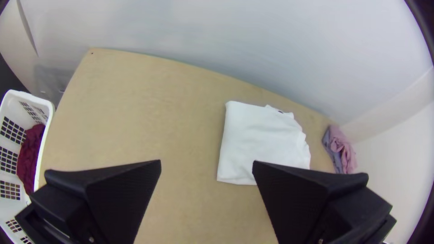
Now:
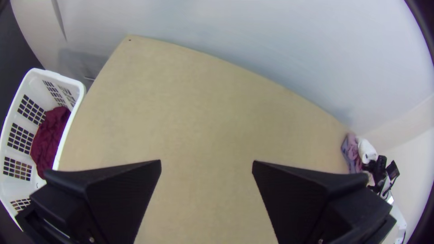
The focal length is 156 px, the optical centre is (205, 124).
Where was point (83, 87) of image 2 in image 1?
[51, 106]
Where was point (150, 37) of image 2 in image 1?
[112, 47]
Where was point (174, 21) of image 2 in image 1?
[131, 28]
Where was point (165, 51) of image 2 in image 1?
[125, 61]
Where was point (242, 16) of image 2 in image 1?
[198, 15]
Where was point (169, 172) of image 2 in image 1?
hidden
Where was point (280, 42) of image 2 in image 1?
[244, 37]
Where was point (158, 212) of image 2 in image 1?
hidden
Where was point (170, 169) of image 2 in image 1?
hidden
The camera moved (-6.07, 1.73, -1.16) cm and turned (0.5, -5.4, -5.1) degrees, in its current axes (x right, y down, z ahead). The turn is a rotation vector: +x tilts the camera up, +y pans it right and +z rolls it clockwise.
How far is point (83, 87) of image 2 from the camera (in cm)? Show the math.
Match in image 1: (51, 106)
Lens distortion: too large to triangulate
Estimated depth ≈ 32.7 cm
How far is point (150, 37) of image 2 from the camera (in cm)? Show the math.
Match in image 1: (112, 47)
Lens distortion: too large to triangulate
Estimated depth ≈ 43.5 cm
